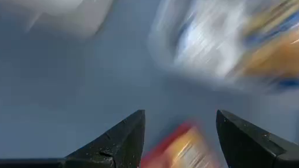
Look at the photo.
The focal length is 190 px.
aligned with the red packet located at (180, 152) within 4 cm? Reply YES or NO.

NO

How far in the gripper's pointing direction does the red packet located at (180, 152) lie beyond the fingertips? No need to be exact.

That'd be 3 in.

